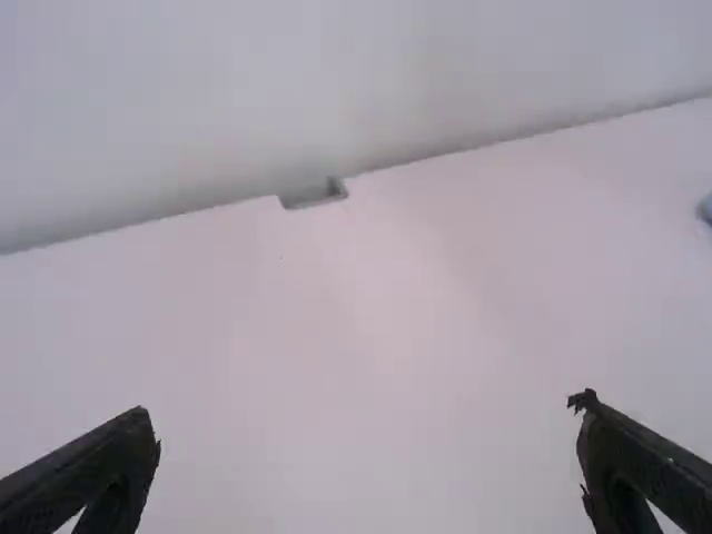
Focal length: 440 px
Work out how far the surface at (296, 303) is from the surface at (512, 156).
31.8 centimeters.

For this image, determine the depth of the surface at (532, 156).
50.1 centimeters.

Estimate the distance from the camera to the surface at (554, 487).
25.2 centimeters.

Is the surface at (512, 156) nearer the camera than the surface at (691, 46) is? Answer yes or no.
Yes.

Does the surface at (8, 159) appear closer to the camera than the surface at (467, 82) in this picture? Answer yes or no.
Yes.

Measure how far the surface at (554, 487) and the surface at (532, 156) are from each other.
36.9 centimeters.

